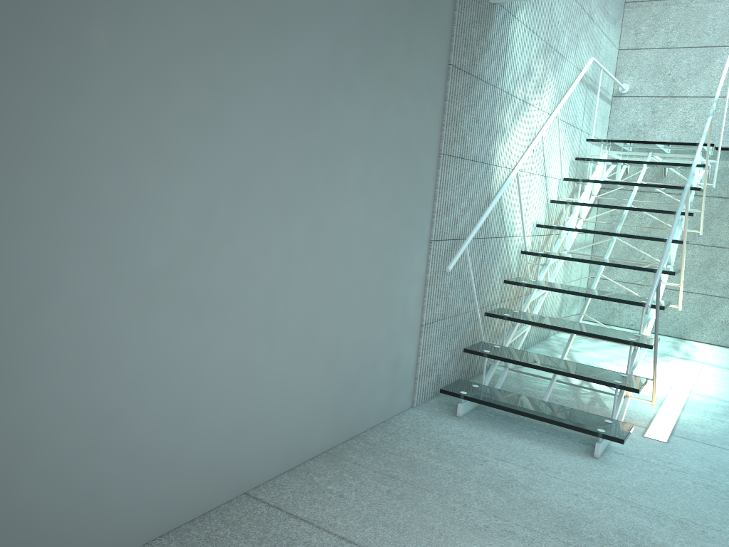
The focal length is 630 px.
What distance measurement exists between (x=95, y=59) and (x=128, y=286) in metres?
0.54

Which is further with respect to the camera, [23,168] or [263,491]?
[263,491]

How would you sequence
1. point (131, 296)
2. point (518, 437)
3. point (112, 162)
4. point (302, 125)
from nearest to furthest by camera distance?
point (112, 162), point (131, 296), point (302, 125), point (518, 437)

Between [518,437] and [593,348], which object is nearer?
[518,437]

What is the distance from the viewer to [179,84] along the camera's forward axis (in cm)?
162

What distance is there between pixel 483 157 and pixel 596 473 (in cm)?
163

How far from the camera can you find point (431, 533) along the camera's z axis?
193cm

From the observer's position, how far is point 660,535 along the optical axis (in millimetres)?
2049

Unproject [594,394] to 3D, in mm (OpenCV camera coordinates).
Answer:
(1284, 797, 3530)

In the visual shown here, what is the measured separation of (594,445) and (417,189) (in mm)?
1364

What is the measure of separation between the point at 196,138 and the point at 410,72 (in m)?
1.19

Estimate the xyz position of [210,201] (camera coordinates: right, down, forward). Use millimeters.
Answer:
(-432, -141, 1768)

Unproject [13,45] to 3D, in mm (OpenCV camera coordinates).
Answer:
(-705, -413, 1266)

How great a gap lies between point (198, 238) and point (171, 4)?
1.99 ft

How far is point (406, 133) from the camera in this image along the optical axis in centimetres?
264

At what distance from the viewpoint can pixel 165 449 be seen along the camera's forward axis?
1.75m

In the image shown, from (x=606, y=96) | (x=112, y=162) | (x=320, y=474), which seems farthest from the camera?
(x=606, y=96)

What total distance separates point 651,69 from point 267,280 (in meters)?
4.67

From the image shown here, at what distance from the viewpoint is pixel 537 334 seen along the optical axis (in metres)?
4.63

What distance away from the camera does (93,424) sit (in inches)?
60.9

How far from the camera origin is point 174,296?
170 centimetres

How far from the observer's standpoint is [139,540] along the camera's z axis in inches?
67.7
